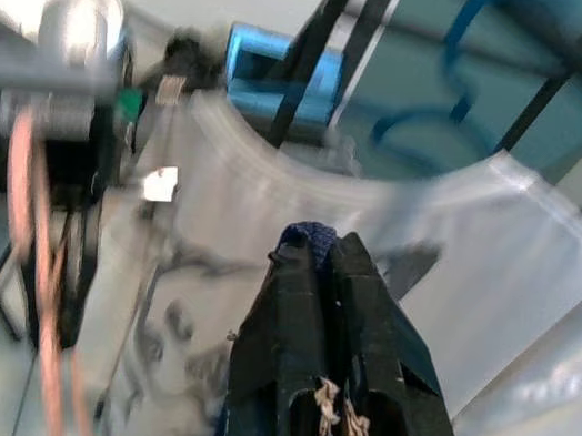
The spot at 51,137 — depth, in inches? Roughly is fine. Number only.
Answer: 9
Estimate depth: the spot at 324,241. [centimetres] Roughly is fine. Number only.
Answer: 10
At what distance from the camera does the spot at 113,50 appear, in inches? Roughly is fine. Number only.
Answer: 9
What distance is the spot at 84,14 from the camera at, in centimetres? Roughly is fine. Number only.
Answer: 22
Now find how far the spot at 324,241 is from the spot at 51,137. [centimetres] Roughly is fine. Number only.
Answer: 19
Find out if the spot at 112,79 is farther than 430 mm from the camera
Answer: Nope.
